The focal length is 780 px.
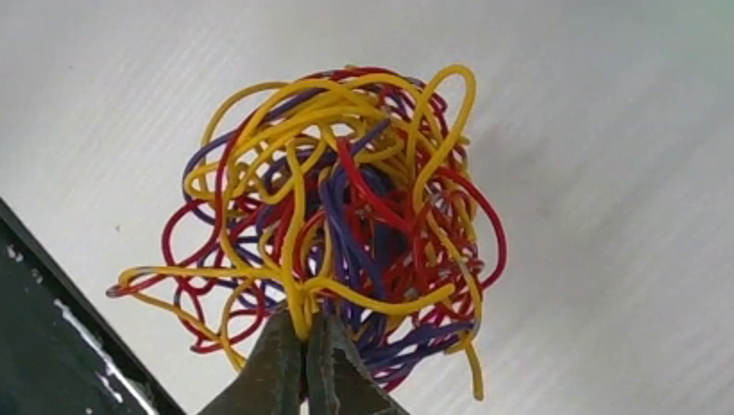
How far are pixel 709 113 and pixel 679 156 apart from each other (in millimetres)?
15

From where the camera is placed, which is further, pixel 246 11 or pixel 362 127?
pixel 246 11

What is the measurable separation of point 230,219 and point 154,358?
156 millimetres

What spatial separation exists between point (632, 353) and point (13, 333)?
0.249 meters

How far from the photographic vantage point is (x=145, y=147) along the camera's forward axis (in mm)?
302

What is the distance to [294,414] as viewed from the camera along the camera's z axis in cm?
9.5

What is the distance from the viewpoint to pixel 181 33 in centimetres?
29.6

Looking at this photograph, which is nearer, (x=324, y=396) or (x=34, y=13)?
(x=324, y=396)

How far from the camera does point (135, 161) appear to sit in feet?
0.996

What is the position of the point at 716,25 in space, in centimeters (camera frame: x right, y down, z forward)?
(10.2, -5.3, 23.7)

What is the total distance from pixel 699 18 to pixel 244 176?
15.1 centimetres

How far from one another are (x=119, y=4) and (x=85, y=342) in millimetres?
138

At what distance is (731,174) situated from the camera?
0.773ft

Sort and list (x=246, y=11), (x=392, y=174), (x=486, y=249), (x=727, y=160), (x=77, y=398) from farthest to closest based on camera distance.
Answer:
1. (x=77, y=398)
2. (x=246, y=11)
3. (x=486, y=249)
4. (x=727, y=160)
5. (x=392, y=174)

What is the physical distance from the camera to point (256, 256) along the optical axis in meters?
0.169

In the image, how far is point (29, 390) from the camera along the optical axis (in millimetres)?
320

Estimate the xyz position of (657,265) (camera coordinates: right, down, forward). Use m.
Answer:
(0.088, 0.018, 0.242)

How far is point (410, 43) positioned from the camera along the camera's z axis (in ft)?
0.875

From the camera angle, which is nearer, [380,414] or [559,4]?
[380,414]

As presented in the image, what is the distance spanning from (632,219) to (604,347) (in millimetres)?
41

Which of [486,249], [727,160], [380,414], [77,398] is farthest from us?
[77,398]

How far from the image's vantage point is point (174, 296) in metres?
0.283

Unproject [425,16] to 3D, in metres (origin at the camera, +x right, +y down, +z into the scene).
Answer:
(0.019, -0.064, 0.265)
